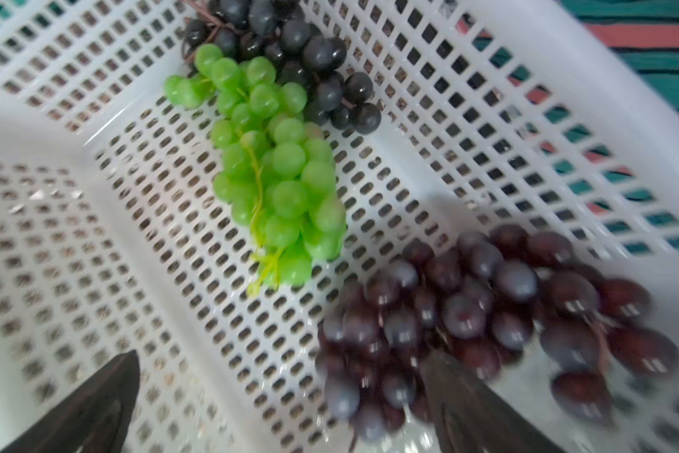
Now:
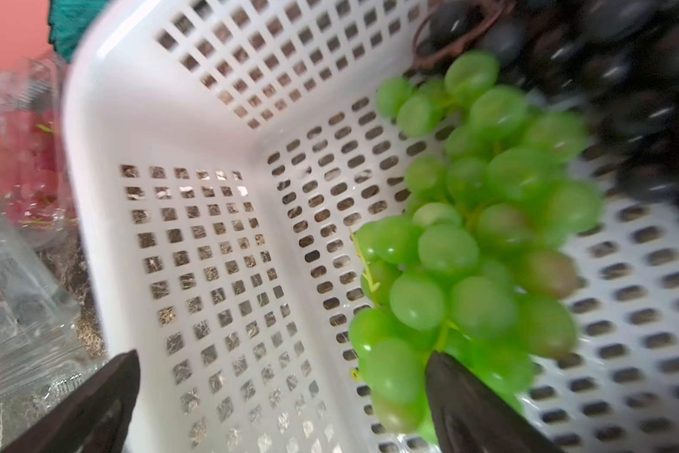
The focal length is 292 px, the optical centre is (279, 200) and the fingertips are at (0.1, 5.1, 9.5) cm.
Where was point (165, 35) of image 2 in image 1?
out of view
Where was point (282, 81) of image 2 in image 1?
[87, 86]
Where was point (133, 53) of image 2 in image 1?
out of view
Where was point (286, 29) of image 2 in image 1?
[75, 43]
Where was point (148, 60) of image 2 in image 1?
out of view
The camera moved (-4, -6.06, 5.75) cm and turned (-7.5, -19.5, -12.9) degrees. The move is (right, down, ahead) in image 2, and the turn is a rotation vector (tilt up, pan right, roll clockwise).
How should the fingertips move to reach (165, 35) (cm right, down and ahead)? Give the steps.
In image 1: out of view, so can't triangulate
Depth by eye: about 12.7 cm
Right of the camera: about -5.0 cm
Down from the camera: about -6.7 cm
Offset = (right, down, depth) - fingertips = (-5.0, -6.7, 12.7) - (0.1, 5.1, 9.5) = (-5.1, -11.8, 3.2) cm
Between the fingers? no
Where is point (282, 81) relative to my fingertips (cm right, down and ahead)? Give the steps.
In image 1: (87, 86)
Lens distortion: small
With the camera's turn undone = (87, 86) rotated by (7.5, 19.5, 12.9) degrees = (230, 31)
Disparity in x = 230 - 282 = -52 px
Pixels from centre = 230 - 279 = -49 px
Depth = (focal length * move right - pixels from centre * move ahead) / disparity = (292 * (-4) - (-49) * 5.75) / (-52) = (-1168 - (-281.75)) / (-52) = -886.25 / (-52) = 17.0 cm
Right of the camera: about 0.2 cm
Down from the camera: about -6.5 cm
Offset = (right, down, depth) - fingertips = (0.2, -6.5, 17.0) - (0.1, 5.1, 9.5) = (0.1, -11.6, 7.5) cm
Between the fingers? no
